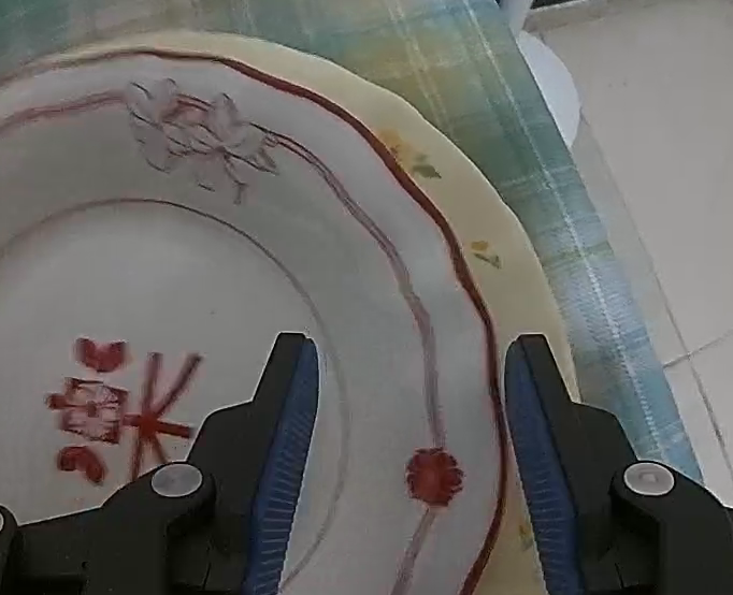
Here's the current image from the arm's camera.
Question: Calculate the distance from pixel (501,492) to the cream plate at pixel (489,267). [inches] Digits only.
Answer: 1.9

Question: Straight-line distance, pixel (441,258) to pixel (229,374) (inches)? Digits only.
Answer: 2.4

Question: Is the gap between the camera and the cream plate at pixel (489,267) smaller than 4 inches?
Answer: no

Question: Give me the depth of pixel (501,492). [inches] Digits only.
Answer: 5.0

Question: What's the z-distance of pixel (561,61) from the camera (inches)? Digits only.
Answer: 40.6

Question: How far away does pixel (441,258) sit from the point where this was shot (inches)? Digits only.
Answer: 5.6

